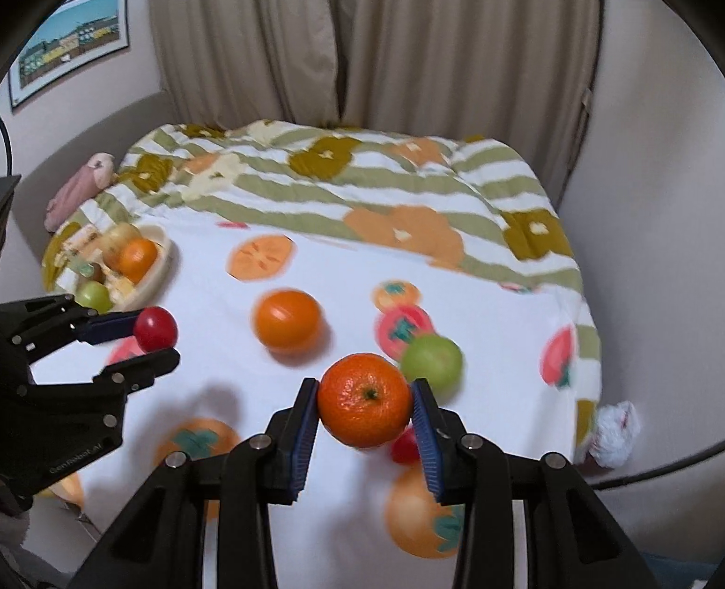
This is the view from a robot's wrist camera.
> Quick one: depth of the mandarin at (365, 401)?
99 millimeters
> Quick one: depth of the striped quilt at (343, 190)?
759 millimeters
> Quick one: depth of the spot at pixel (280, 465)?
65 millimeters
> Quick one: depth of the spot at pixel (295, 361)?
241 millimeters
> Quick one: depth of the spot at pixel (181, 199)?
801 millimeters
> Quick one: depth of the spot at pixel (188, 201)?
793 millimeters
